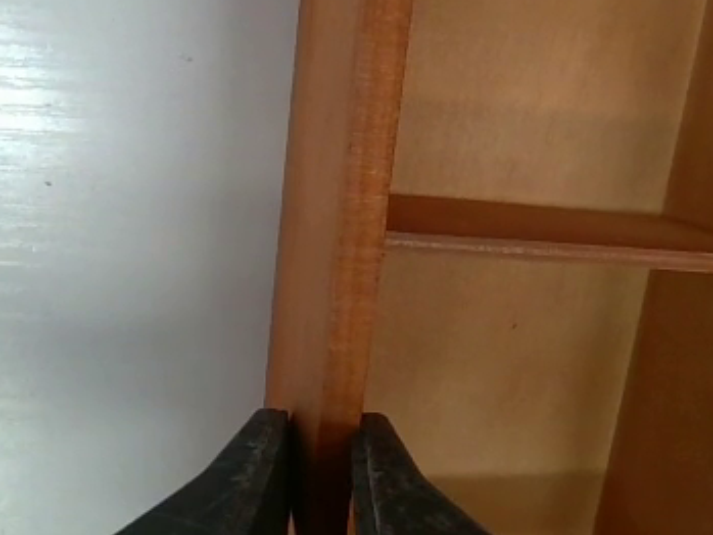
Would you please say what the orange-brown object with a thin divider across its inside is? It is a wooden tray or box with compartments.
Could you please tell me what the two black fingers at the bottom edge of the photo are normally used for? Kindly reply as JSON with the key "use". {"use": "gripping and holding objects"}
Please compare point (250, 27) and point (632, 378) and say which is nearer to the camera. point (250, 27)
Straight-line distance, the orange-brown tray @ (344, 143) to point (556, 533) (cm)? No need to be exact. 13
If I'm looking through this camera, how far away is the orange-brown tray @ (344, 143) (cm)? No need to be exact. 12
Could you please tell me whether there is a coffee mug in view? No, there isn't.
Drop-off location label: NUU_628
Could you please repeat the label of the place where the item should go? NUU_628
What's the distance from my viewpoint to point (41, 531) (cm)? No need to be exact. 16
